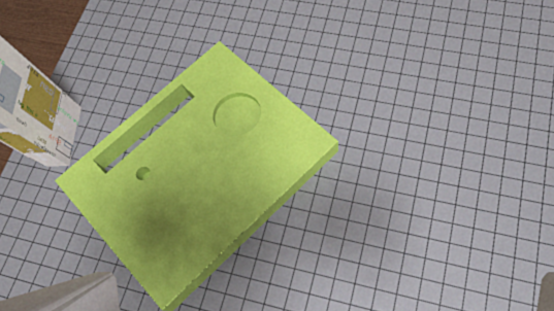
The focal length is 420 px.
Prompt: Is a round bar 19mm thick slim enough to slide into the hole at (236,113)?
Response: Yes

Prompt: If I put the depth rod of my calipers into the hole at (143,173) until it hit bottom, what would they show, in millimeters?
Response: 10

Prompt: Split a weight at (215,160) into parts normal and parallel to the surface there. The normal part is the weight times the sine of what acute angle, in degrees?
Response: 90

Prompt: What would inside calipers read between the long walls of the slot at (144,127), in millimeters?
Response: 17

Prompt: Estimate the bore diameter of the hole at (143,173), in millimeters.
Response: 11

